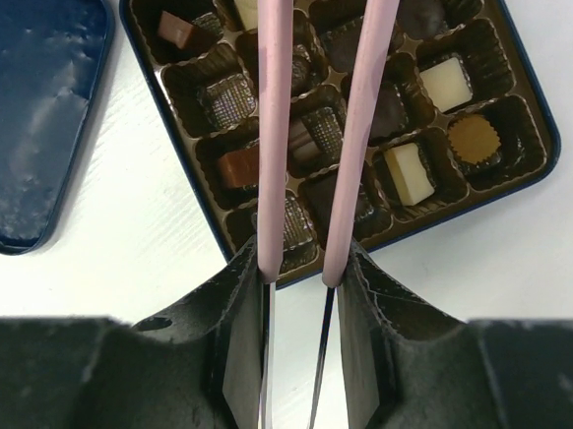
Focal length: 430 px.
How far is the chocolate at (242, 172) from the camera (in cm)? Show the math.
Physical size: about 2.1 cm
Edge pixels: (236, 151), (246, 186)
Size in pixels = sqrt((246 - 236)^2 + (186 - 151)^2) = 36 px
Distance = focal length * physical size / size in pixels = 430 * 2.1 / 36 = 25.1 cm
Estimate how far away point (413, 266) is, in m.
0.278
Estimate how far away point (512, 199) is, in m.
0.272
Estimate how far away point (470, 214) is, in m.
0.274
